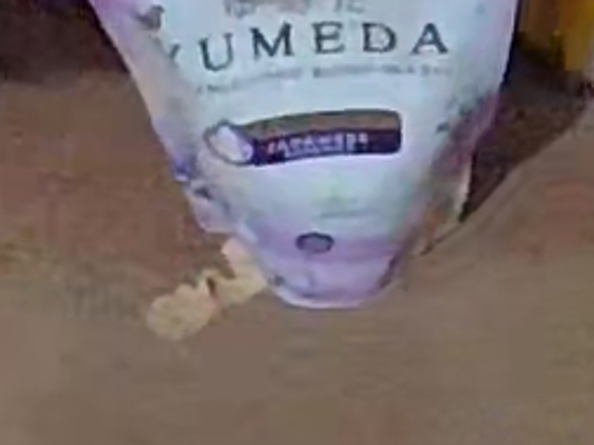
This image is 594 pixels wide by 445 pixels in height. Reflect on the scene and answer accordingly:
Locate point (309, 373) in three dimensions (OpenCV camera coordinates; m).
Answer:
(0.005, 0.060, 0.544)

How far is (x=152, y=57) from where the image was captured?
1.448 feet

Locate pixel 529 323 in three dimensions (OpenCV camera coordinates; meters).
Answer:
(0.093, 0.041, 0.544)

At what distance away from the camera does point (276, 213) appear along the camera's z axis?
504mm

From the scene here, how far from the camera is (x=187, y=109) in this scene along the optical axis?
0.458m

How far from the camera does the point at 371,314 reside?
54.7cm

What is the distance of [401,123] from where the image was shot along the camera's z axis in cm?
46.9

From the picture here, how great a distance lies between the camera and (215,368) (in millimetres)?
552

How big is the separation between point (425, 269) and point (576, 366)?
0.072 meters

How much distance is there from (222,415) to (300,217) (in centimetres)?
9.3

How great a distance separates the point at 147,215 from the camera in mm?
585

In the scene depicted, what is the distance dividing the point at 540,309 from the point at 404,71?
14.5 centimetres

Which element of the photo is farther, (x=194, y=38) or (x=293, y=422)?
(x=293, y=422)

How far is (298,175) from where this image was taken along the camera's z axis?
0.485m

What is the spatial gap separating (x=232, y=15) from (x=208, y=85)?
2.7 cm

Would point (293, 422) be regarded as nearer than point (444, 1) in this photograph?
No

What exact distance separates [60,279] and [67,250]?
0.043 ft

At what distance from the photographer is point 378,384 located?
537 millimetres

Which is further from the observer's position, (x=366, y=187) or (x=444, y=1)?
(x=366, y=187)

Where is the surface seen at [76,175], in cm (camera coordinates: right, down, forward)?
(-9.7, -2.1, 59.8)

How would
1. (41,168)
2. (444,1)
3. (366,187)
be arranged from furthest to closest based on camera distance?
(41,168), (366,187), (444,1)

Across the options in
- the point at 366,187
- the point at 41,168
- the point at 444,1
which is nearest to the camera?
the point at 444,1

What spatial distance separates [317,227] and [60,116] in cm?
15.5
